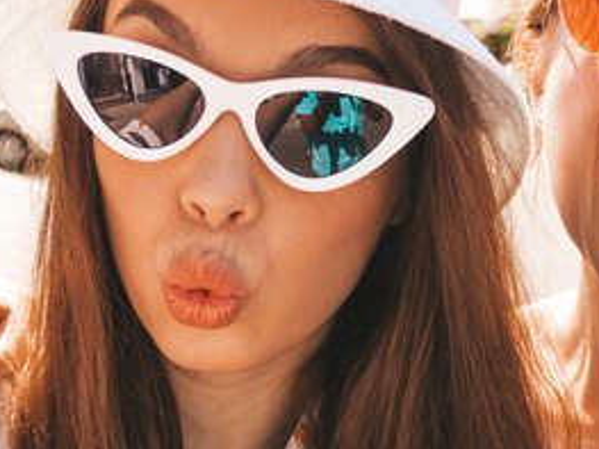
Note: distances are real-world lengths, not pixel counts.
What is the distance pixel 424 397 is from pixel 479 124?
17.7 inches

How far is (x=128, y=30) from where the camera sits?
1.58 m

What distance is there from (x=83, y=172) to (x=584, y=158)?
2.88 feet

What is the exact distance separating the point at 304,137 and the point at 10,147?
17066 millimetres

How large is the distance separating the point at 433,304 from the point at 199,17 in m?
0.60

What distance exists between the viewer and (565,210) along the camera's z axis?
2.05m

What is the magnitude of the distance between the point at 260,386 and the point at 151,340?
19cm

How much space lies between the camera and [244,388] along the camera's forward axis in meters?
1.78

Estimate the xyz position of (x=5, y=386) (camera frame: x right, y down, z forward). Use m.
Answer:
(-0.45, 0.25, 1.74)

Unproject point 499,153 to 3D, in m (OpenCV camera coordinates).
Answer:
(0.33, -0.12, 1.83)

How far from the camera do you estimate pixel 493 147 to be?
182cm

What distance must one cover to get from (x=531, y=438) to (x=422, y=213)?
16.0 inches

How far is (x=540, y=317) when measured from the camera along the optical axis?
2496mm

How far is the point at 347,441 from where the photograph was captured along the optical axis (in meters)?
1.71

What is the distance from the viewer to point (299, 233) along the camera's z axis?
1.59 meters

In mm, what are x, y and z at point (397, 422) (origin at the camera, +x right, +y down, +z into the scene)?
(154, 311, 1723)

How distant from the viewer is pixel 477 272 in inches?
70.3

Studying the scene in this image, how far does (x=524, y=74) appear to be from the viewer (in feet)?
7.91
